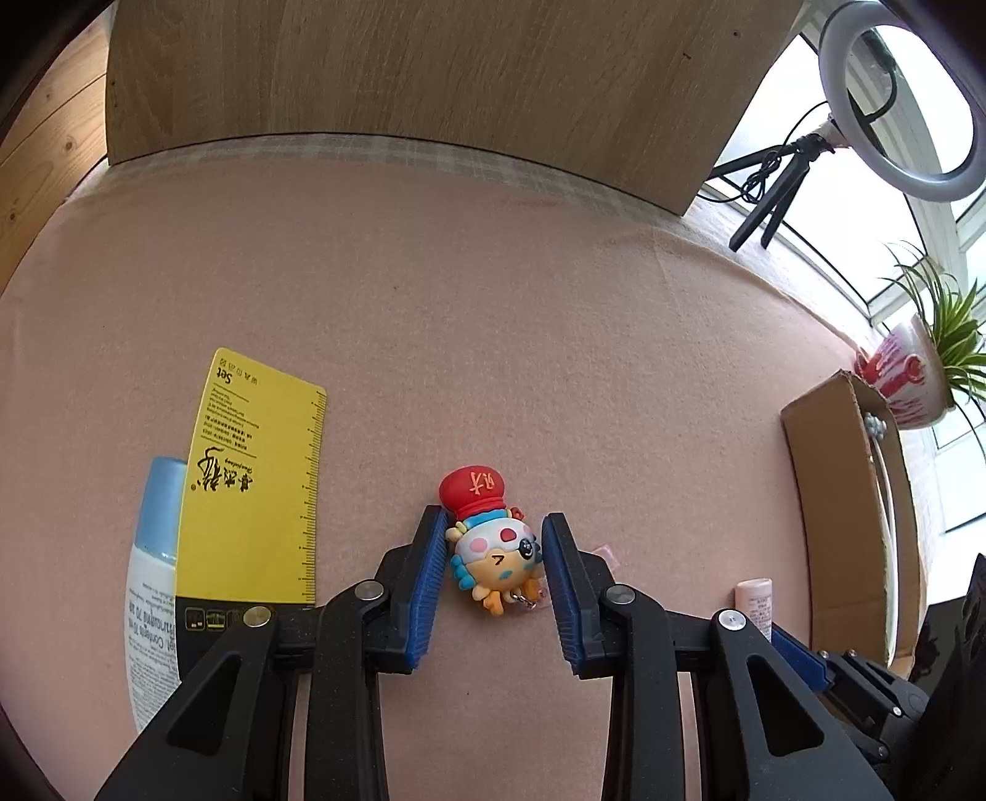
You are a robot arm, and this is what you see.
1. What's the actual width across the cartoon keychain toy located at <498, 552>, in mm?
24
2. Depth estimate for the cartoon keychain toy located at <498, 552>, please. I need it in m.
0.105
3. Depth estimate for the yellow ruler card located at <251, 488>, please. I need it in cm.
8.8
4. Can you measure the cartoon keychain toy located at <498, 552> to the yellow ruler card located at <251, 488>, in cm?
7.3
